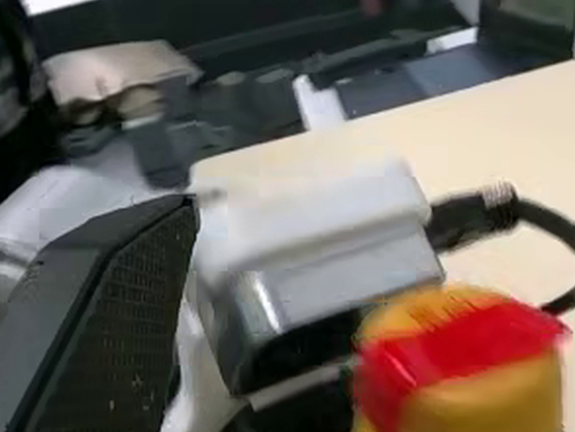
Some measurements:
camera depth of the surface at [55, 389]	7 centimeters
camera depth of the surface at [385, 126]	69 centimeters
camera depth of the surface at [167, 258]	9 centimeters
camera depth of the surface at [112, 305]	8 centimeters
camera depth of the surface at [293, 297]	14 centimeters
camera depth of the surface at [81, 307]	7 centimeters
